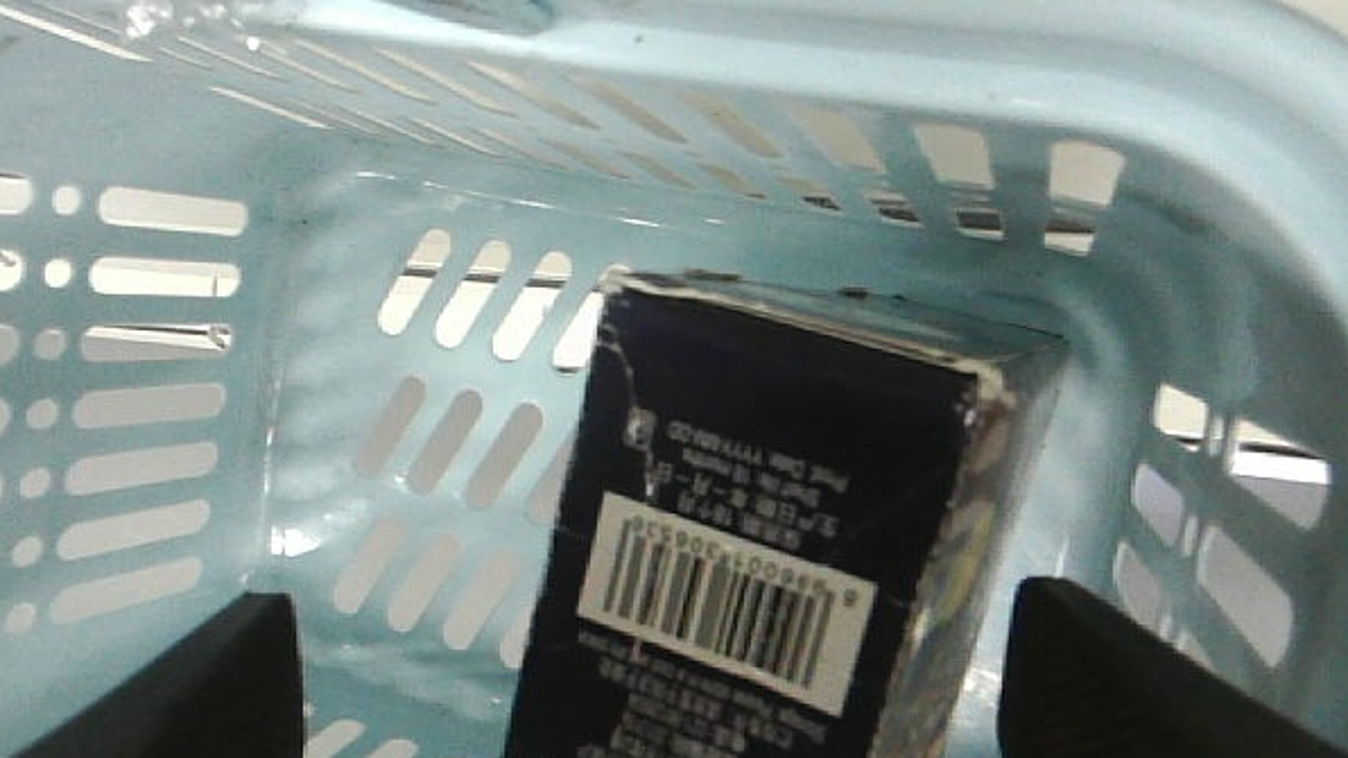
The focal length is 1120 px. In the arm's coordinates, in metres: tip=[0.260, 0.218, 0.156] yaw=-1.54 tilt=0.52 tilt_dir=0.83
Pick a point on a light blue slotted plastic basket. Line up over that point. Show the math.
Light blue slotted plastic basket: at (268, 254)
Spot straight below the gripper: (672, 650)
Error right in the image ≈ -0.169 m
Error up in the image ≈ 0.061 m
Image right, in the arm's axes = (cos(yaw), sin(yaw)) = (cos(-1.54), sin(-1.54)) = (0.031, -1.000)
Image up, in the arm's axes = (-sin(yaw), cos(yaw)) = (1.000, 0.031)
Move = error right × image right + error up × image up = -0.169 × (0.031, -1.000) + 0.061 × (1.000, 0.031) = (0.056, 0.171) m
New position = tip + move = (0.260, 0.218) + (0.056, 0.171) = (0.316, 0.389) m
Length of the move = √(0.056² + 0.171²) = 0.180 m
Lined up already (within 0.02 m)? 0.180 ≥ 0.02, so no
